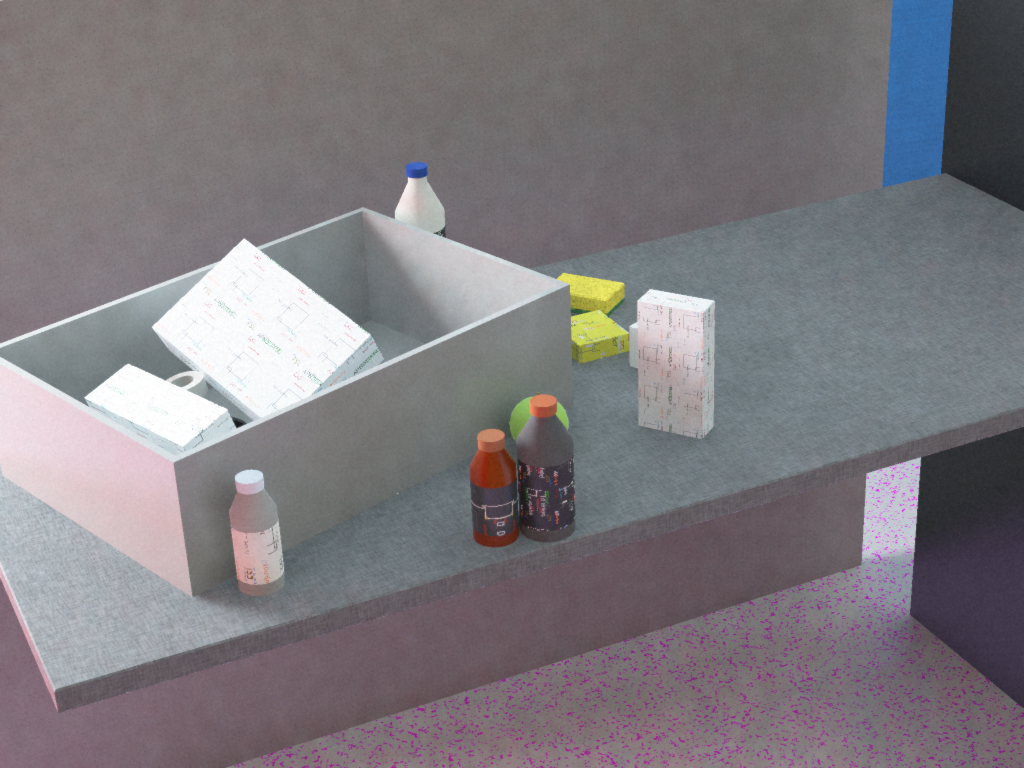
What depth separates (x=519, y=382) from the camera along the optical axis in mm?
2299

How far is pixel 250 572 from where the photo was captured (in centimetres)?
200.6

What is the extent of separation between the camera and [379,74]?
2.76 meters

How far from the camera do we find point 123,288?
272.1 cm

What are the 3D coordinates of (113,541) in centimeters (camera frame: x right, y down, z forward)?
(-45.6, 18.0, 211.8)

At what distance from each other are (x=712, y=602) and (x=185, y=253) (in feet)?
4.26

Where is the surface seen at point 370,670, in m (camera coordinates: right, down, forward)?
(-0.245, 0.497, 3.207)

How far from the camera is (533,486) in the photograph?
6.771 feet

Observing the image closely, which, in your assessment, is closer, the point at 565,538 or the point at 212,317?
the point at 565,538

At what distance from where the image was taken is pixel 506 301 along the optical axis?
2.40m

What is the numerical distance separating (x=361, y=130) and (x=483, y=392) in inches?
26.99

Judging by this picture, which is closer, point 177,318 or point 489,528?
point 489,528

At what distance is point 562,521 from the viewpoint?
2086 mm

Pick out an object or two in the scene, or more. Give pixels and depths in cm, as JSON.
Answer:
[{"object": "bottle", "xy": [256, 537], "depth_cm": 198.5}]

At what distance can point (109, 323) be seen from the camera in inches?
91.08

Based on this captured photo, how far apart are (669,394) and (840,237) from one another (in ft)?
2.22

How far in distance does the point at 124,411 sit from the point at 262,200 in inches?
27.44
